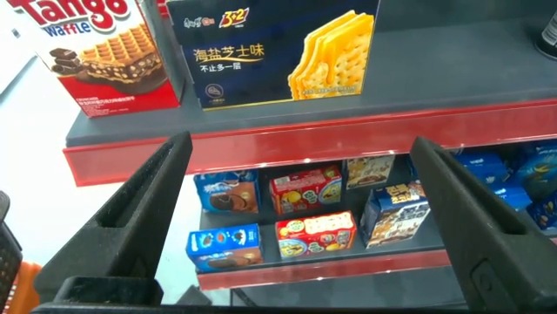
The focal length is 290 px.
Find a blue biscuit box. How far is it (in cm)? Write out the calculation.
Pixel: (223, 248)
Edge pixels: (187, 253), (260, 244)
Size in the image = sqrt((260 - 187)^2 + (253 - 244)^2) = 74 px
Physical size: about 12.8 cm
Distance from the camera = focal length * physical size / size in the image = 290 * 12.8 / 74 = 50.2 cm
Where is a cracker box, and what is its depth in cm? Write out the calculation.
Pixel: (275, 51)
Edge pixels: (184, 54), (367, 54)
Size in the image = 367 - 184 = 183 px
Physical size: about 14.8 cm
Distance from the camera = focal length * physical size / size in the image = 290 * 14.8 / 183 = 23.5 cm
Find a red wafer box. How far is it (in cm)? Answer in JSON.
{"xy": [96, 47], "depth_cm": 22.5}
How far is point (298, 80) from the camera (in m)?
0.252
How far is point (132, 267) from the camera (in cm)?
7.8
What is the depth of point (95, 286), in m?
0.064
